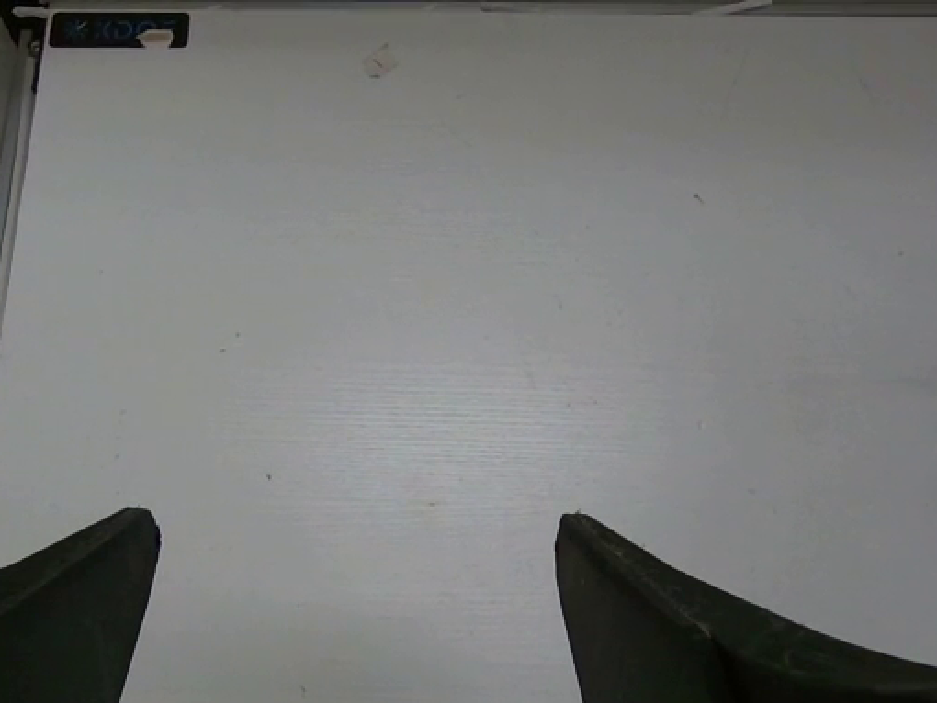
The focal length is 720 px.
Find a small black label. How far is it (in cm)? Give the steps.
Pixel: (111, 35)
Edges: (50, 30), (188, 30)
Apparent size = 188 - 50 = 138 px
Real size ~ 11.0 cm
Depth = focal length * real size / apparent size = 720 * 11.0 / 138 = 57.4 cm
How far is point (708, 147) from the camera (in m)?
0.54
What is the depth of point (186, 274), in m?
0.52
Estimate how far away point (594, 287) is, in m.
0.51
